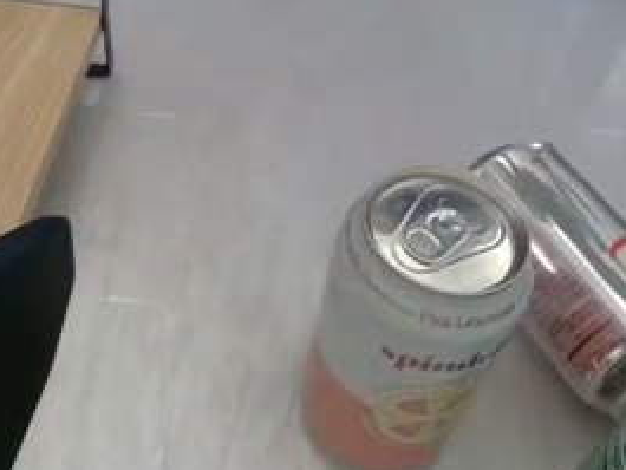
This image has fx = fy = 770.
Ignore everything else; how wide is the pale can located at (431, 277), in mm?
58mm
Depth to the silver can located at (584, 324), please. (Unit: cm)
30.4cm
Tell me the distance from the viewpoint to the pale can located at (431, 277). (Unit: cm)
23.0cm
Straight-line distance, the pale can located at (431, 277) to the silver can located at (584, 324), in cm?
11.3cm
